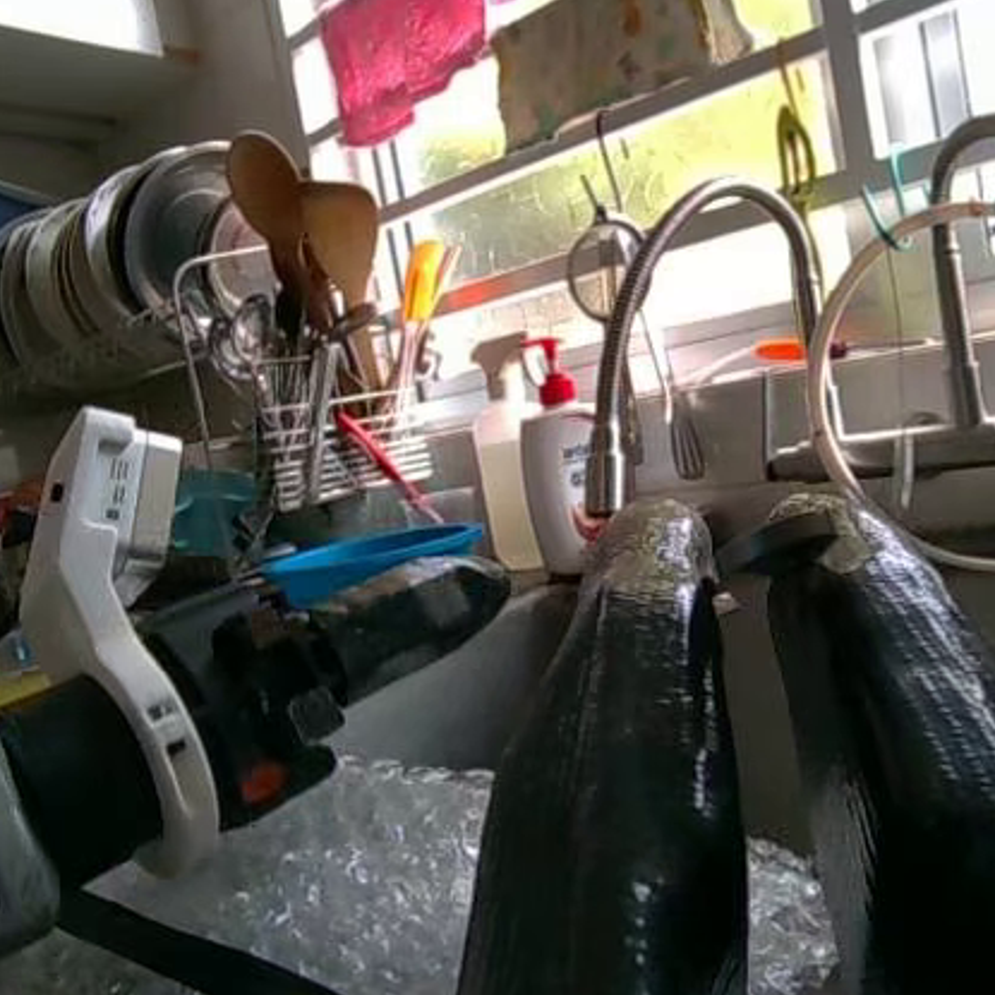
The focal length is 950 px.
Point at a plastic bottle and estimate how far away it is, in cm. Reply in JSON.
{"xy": [557, 432], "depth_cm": 76.8}
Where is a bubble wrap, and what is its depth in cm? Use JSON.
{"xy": [344, 888], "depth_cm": 21.6}
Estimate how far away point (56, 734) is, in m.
0.222
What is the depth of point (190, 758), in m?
0.230
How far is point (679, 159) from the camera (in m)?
0.773
